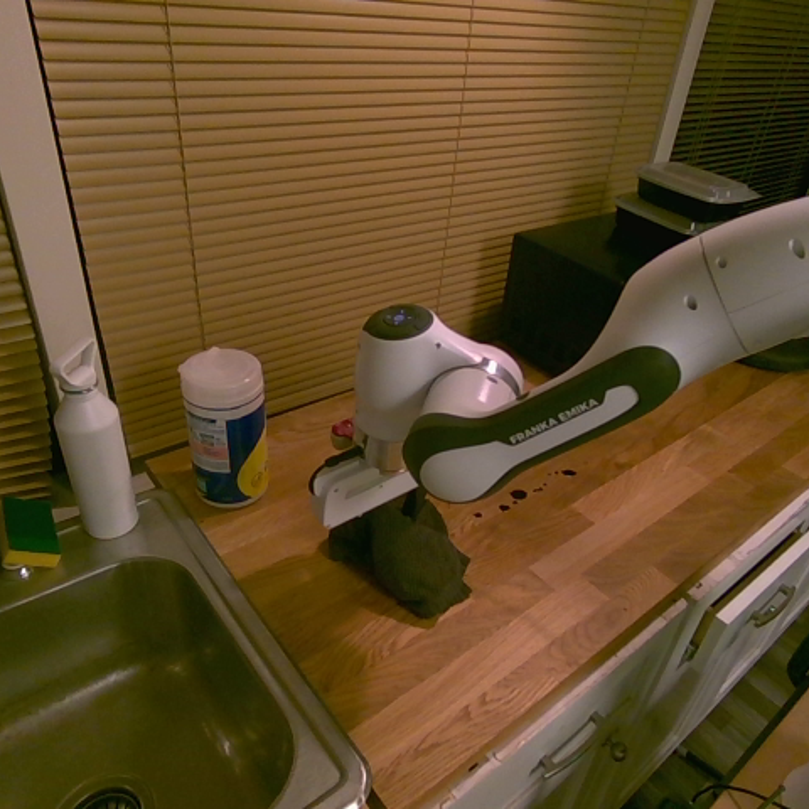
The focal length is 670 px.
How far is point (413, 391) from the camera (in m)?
0.683
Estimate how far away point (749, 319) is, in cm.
52.2
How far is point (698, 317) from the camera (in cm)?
53.3
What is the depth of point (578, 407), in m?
0.560
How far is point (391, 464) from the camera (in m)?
0.748
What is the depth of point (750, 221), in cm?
52.6
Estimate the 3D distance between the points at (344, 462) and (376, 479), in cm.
5.3
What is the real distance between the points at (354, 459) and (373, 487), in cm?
5.0
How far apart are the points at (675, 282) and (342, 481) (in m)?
0.398
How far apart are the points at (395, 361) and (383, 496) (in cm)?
21.6
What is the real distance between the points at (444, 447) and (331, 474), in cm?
19.2
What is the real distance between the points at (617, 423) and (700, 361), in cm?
8.3
